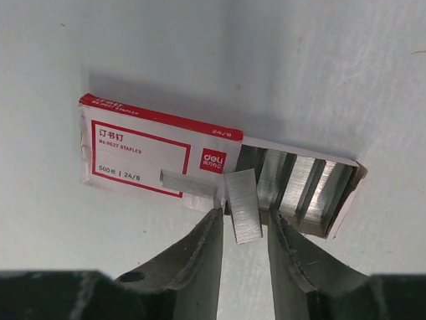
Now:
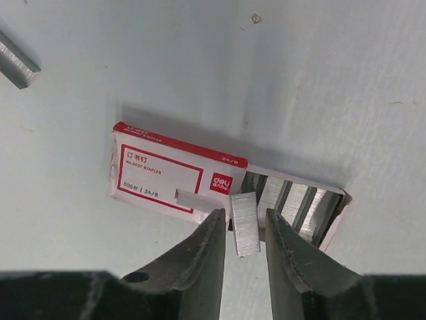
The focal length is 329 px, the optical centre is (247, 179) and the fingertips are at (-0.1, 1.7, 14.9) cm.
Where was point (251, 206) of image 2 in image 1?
[250, 186]
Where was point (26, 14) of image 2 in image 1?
out of view
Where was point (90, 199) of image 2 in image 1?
[64, 188]
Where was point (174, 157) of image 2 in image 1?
[155, 133]
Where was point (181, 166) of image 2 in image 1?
[164, 143]
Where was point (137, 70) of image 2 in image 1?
[102, 28]
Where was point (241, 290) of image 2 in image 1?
[243, 278]
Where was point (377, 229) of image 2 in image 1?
[395, 205]
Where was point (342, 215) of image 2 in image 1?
[356, 191]
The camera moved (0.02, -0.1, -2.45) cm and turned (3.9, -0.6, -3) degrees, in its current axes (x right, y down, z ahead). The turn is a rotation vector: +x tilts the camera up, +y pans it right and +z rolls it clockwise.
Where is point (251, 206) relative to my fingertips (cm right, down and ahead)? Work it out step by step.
In image 1: (250, 186)
Lens distortion: small
Corrected for the turn = (250, 186) rotated by (-3.9, 0.6, 3) degrees = (253, 209)
Shift in y = 209 − 206 = 3 px, too small to triangulate
Depth ≈ 16.7 cm
Right of the camera = (x − centre x) × depth ÷ focal length = (251 − 247) × 16.7 ÷ 329 = 0.2 cm
Down from the camera = (y − centre y) × depth ÷ focal length = (206 − 179) × 16.7 ÷ 329 = 1.4 cm
From the fingertips = (right, down, depth) − fingertips = (0.2, 1.4, 16.7) − (-0.1, 1.7, 14.9) = (0.3, -0.3, 1.8) cm
Between the fingers? maybe
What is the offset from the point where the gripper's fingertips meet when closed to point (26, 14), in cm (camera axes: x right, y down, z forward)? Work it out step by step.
In image 1: out of view, so can't triangulate
Depth ≈ 14.8 cm
Right of the camera ≈ -10.1 cm
Down from the camera ≈ -7.6 cm
From the fingertips = (right, down, depth) − fingertips = (-10.1, -7.6, 14.8) − (-0.1, 1.7, 14.9) = (-10.0, -9.3, -0.1) cm
Between the fingers? no
